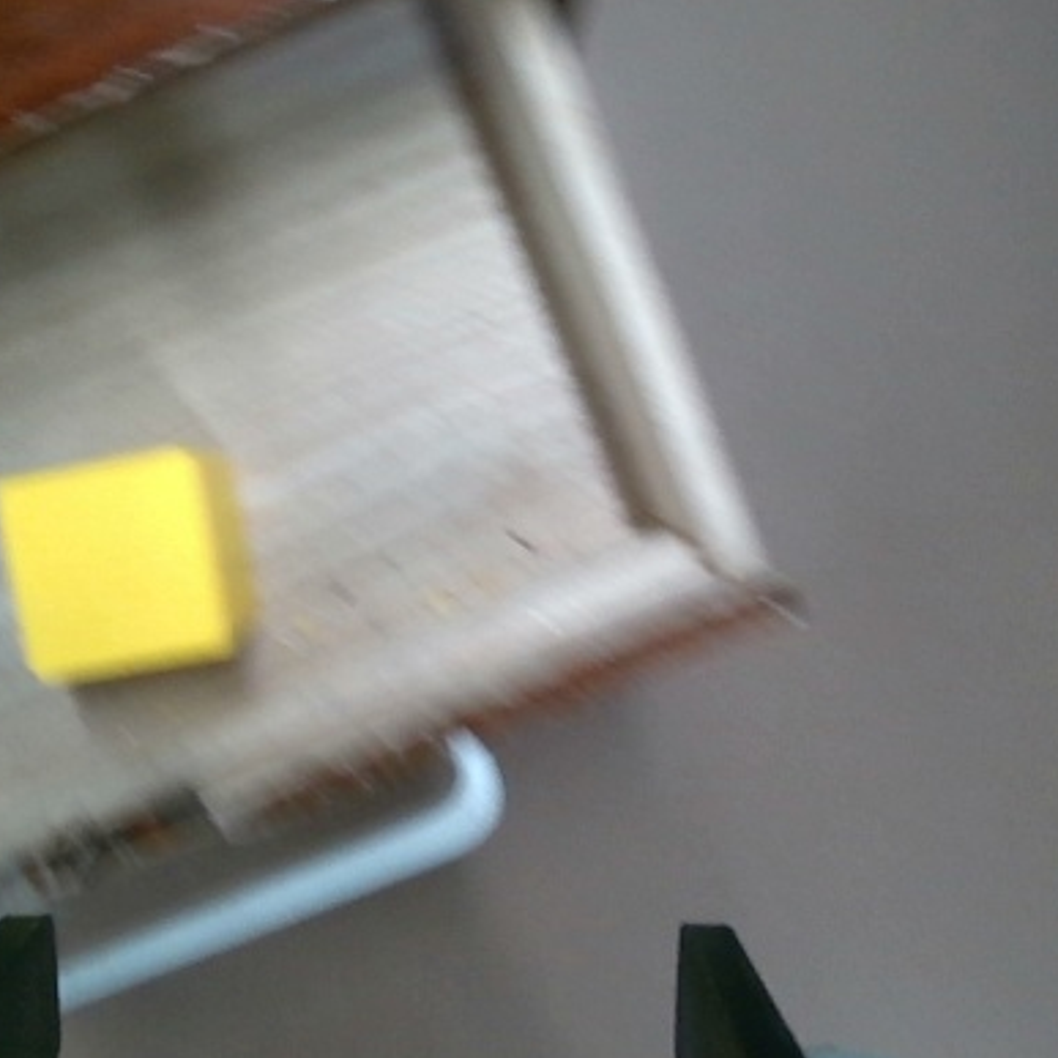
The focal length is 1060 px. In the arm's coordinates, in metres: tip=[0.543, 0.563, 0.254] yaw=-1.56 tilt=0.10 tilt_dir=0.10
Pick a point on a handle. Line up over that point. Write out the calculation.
Handle: at (302, 876)
Going straight down, the gripper lands at: (408, 779)
Error right in the image ≈ -0.028 m
Error up in the image ≈ -0.023 m
Image right, in the arm's axes = (cos(yaw), sin(yaw)) = (cos(-1.56), sin(-1.56)) = (0.011, -1.000)
Image up, in the arm's axes = (-sin(yaw), cos(yaw)) = (1.000, 0.011)
Move = error right × image right + error up × image up = -0.028 × (0.011, -1.000) + (-0.023) × (1.000, 0.011) = (-0.023, 0.028) m
Goal = tip + move = (0.543, 0.563) + (-0.023, 0.028) = (0.520, 0.591) m
Distance to move = √((-0.023)² + 0.028²) = 0.036 m
Lined up before the move (within 0.02 m)? 0.036 ≥ 0.02, so no
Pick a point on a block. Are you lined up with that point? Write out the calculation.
Block: at (124, 564)
Going straight down, the gripper lands at: (408, 779)
Error right in the image ≈ -0.065 m
Error up in the image ≈ 0.060 m
Image right, in the arm's axes = (cos(yaw), sin(yaw)) = (cos(-1.56), sin(-1.56)) = (0.011, -1.000)
Image up, in the arm's axes = (-sin(yaw), cos(yaw)) = (1.000, 0.011)
Move = error right × image right + error up × image up = -0.065 × (0.011, -1.000) + 0.060 × (1.000, 0.011) = (0.059, 0.066) m
Goal = tip + move = (0.543, 0.563) + (0.059, 0.066) = (0.602, 0.629) m
Distance to move = √(0.059² + 0.066²) = 0.089 m
Lined up (within 0.02 m)? 0.089 ≥ 0.02, so no
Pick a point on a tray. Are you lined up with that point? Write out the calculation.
Tray: at (386, 315)
Going straight down, the gripper lands at: (408, 779)
Error right in the image ≈ -0.005 m
Error up in the image ≈ 0.128 m
Image right, in the arm's axes = (cos(yaw), sin(yaw)) = (cos(-1.56), sin(-1.56)) = (0.011, -1.000)
Image up, in the arm's axes = (-sin(yaw), cos(yaw)) = (1.000, 0.011)
Move = error right × image right + error up × image up = -0.005 × (0.011, -1.000) + 0.128 × (1.000, 0.011) = (0.128, 0.006) m
Goal = tip + move = (0.543, 0.563) + (0.128, 0.006) = (0.671, 0.569) m
Distance to move = √(0.128² + 0.006²) = 0.128 m
Lined up (within 0.02 m)? 0.128 ≥ 0.02, so no
